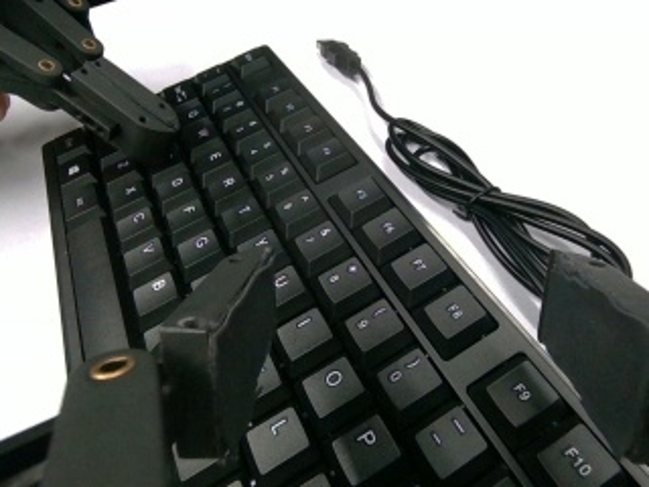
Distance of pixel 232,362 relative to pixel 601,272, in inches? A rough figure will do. ~3 inches
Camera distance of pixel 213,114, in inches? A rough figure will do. ~9 inches
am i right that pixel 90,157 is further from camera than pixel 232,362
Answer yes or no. Yes
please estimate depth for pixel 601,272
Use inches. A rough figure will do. ~3 inches
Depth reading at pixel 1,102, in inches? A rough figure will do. ~8 inches
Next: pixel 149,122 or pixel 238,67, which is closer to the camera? Pixel 149,122
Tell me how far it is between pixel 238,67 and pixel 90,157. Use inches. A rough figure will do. ~3 inches
